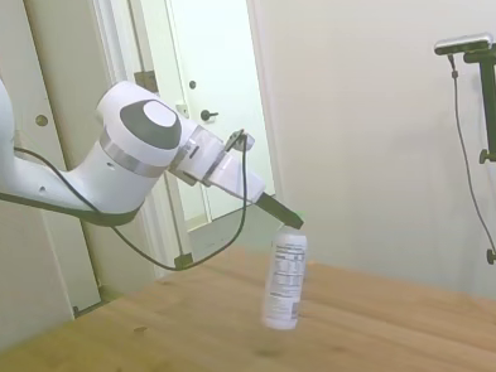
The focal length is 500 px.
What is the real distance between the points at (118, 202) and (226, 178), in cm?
14.7
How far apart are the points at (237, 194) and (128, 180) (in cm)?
14.7
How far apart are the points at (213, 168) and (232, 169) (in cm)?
2.9
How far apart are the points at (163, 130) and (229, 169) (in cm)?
10.5
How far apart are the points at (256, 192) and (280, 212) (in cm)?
9.8
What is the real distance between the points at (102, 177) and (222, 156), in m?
0.160
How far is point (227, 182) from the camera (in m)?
0.696
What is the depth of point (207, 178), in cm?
70.5
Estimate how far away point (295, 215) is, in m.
0.805
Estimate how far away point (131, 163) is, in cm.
63.7
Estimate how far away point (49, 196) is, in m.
0.602
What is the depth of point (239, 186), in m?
0.699
